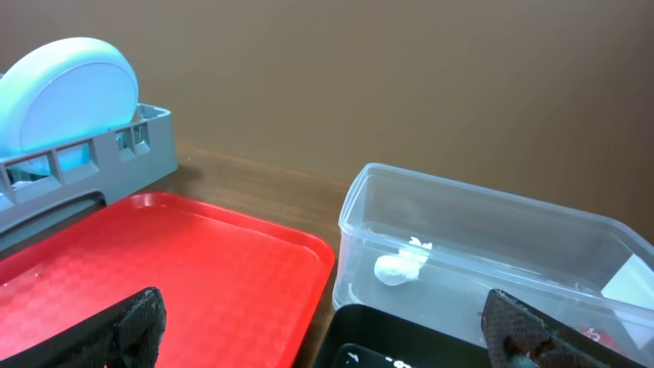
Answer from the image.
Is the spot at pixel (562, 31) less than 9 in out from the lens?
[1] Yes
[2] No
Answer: [2] No
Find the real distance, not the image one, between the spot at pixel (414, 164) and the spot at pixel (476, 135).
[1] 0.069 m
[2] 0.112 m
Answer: [2] 0.112 m
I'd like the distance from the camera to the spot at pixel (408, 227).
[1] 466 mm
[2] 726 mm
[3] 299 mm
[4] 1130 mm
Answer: [1] 466 mm
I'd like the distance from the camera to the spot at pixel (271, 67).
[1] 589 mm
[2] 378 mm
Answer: [1] 589 mm
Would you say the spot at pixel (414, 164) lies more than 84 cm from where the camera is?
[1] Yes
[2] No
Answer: [2] No
